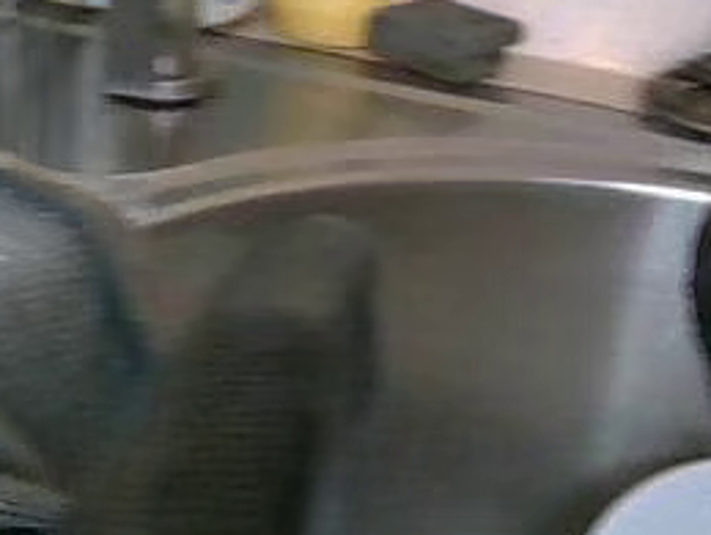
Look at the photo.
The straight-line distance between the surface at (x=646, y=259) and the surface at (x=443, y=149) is 3 in.
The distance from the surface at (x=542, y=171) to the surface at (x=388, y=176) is 2 in.
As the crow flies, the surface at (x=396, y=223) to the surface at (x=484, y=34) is 4 in.
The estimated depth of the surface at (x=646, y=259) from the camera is 15 in.
